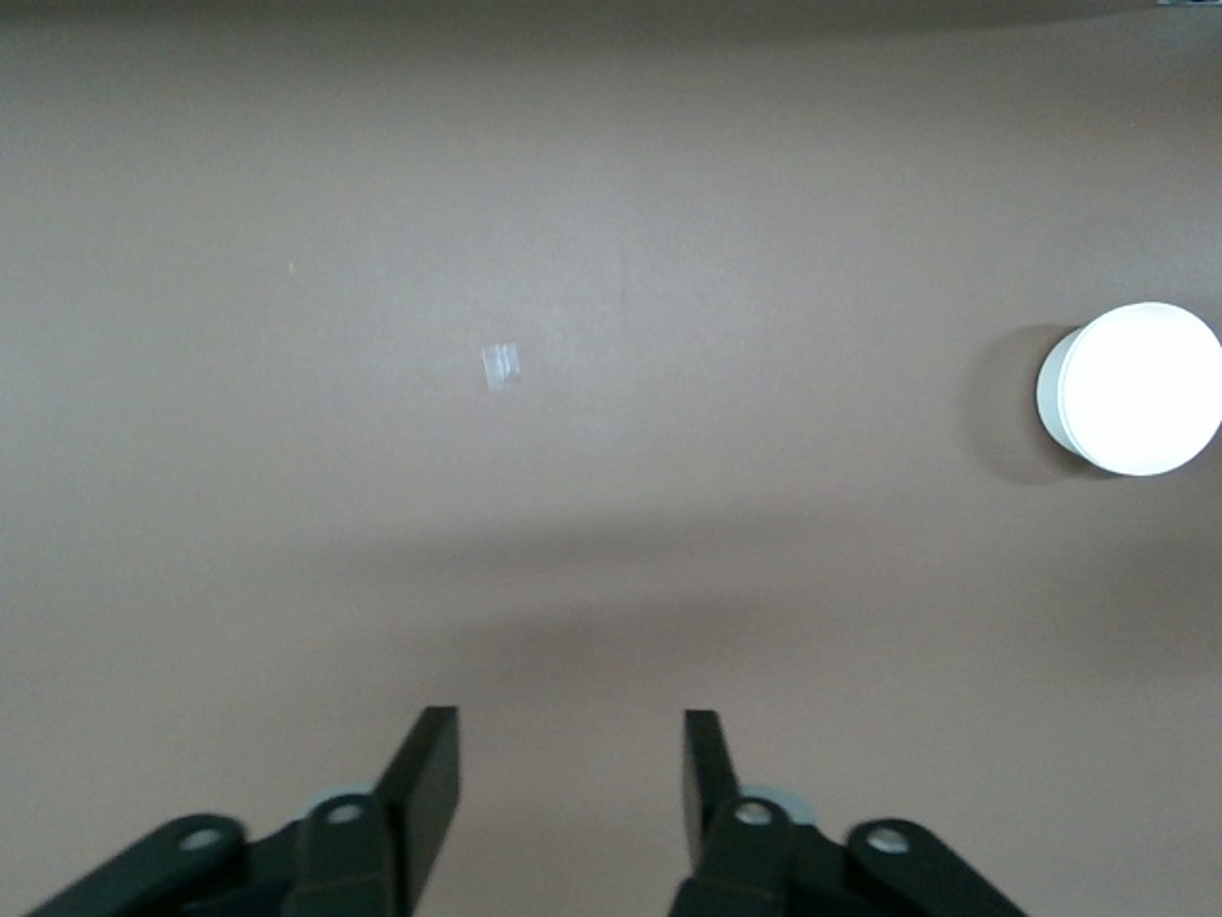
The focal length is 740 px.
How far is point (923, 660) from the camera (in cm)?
56.5
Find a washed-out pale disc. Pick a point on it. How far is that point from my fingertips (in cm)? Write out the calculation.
Where the fingertips would meet: at (570, 746), depth ≈ 16.4 cm
Washed-out pale disc: at (1133, 390), depth ≈ 54.2 cm
Ahead = object depth - fingertip depth = 54.2 - 16.4 = 37.8 cm
Right of the fingertips ≈ 39.2 cm
Down from the fingertips ≈ -11.8 cm
Straight-line distance = √(ahead² + right² + down²) = √(37.8² + 39.2² + (-11.8)²) = 55.7 cm
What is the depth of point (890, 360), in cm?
54.7
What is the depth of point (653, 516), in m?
0.546
